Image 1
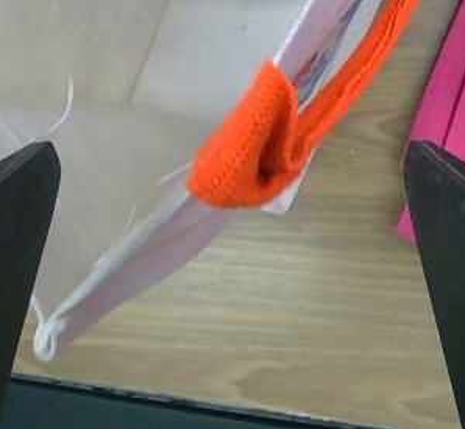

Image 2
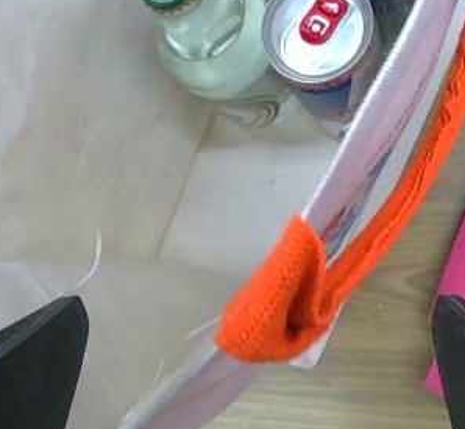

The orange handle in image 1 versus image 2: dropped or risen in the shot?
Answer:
risen
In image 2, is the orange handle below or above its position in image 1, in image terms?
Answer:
below
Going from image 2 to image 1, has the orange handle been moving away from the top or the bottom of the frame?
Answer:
the bottom
